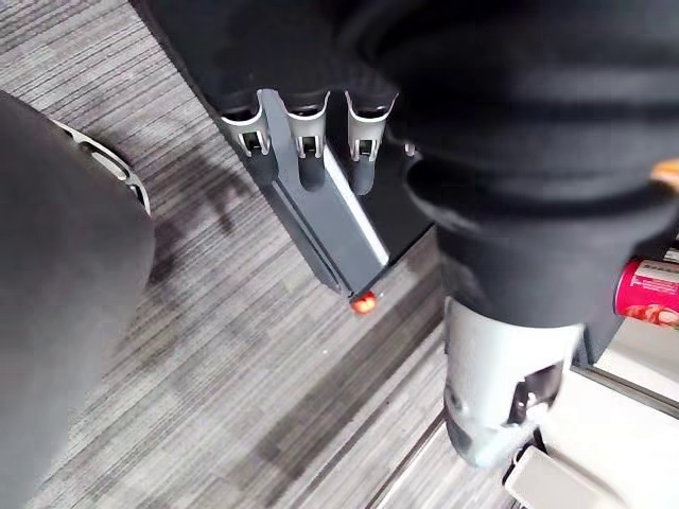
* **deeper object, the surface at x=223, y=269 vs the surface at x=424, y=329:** the surface at x=424, y=329
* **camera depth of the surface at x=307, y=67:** 0.08 m
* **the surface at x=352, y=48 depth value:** 0.07 m
